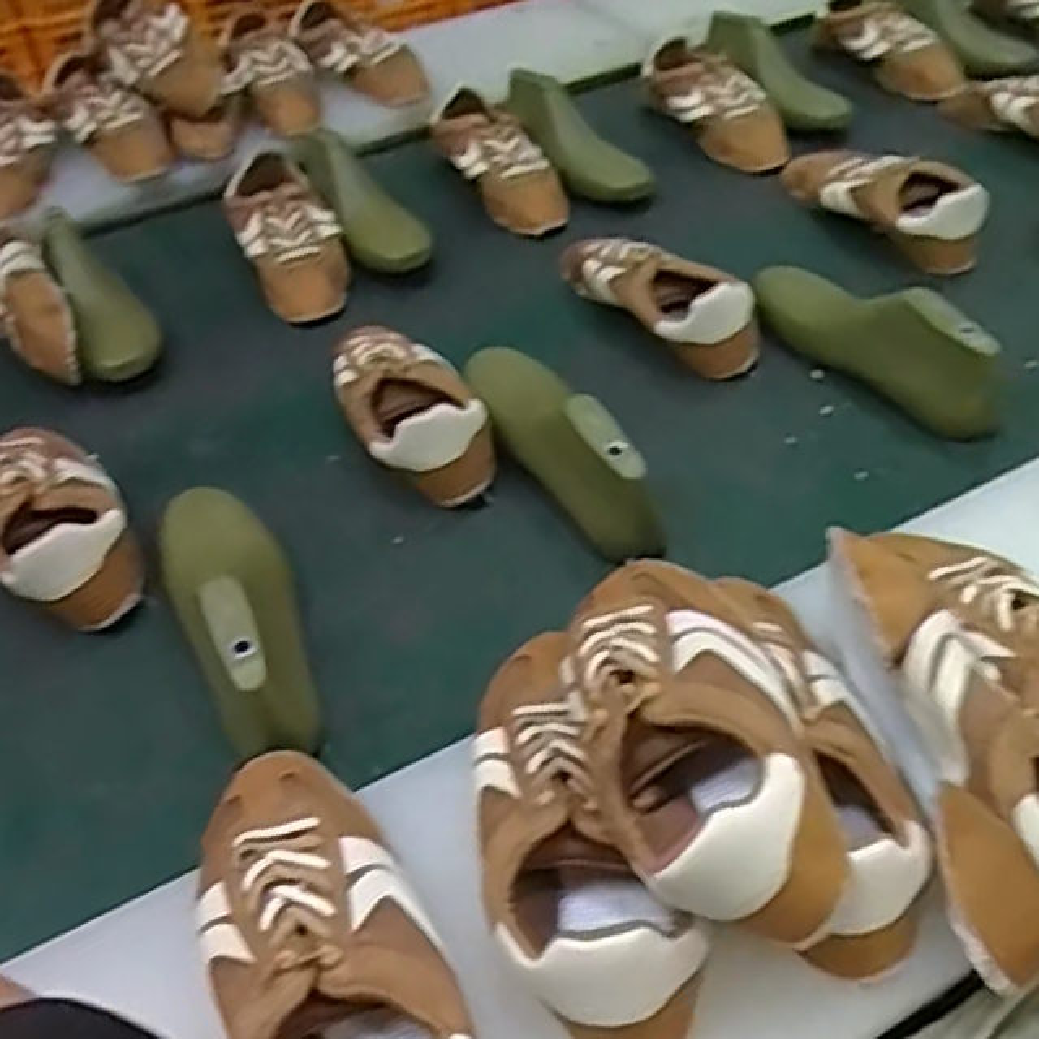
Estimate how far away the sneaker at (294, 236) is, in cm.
108.4
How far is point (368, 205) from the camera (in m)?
1.050
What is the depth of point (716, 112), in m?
1.210
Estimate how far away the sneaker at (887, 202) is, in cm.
107.6
